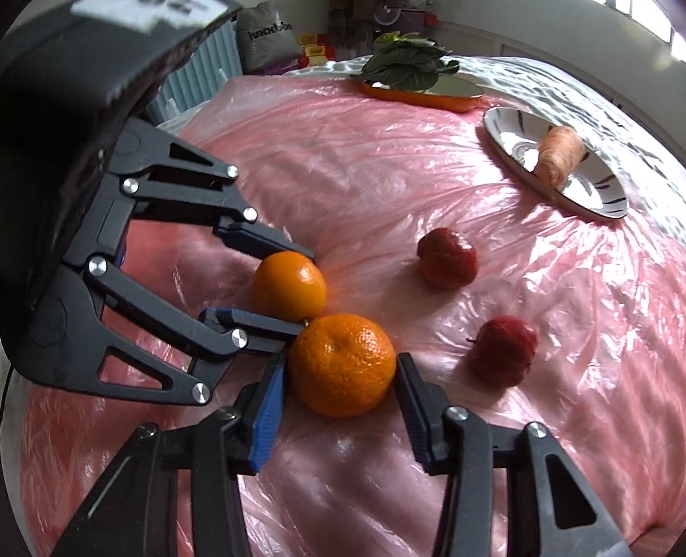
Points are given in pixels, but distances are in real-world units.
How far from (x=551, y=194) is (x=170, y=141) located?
26.6cm

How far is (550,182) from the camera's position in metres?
0.15

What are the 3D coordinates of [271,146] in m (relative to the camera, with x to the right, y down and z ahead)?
(-0.059, -0.110, 0.209)

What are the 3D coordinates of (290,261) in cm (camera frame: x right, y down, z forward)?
(-2.5, -0.8, 13.1)

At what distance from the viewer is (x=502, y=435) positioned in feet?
0.22

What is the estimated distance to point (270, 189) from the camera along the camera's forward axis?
0.594ft

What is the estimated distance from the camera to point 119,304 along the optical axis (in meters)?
0.08

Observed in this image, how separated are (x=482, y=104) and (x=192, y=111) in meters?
0.40

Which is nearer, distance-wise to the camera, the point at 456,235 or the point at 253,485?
the point at 253,485

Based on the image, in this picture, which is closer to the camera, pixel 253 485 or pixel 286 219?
pixel 253 485

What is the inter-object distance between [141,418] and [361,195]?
18.3 cm

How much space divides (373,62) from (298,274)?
0.35 metres

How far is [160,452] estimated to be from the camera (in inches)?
2.20

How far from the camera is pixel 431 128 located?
224mm

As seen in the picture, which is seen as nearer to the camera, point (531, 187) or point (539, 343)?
point (539, 343)

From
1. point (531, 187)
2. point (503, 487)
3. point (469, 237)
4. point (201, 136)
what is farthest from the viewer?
point (201, 136)

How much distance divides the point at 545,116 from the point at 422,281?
37.2 centimetres

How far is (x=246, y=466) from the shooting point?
0.06 metres

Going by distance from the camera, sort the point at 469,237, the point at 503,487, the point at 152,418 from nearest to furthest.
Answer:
the point at 503,487, the point at 152,418, the point at 469,237

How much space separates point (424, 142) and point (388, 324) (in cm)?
16.0

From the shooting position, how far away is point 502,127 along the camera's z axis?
25.3 centimetres

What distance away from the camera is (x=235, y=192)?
13.6 cm

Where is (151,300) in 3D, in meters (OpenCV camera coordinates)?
(-0.068, 0.007, 0.082)
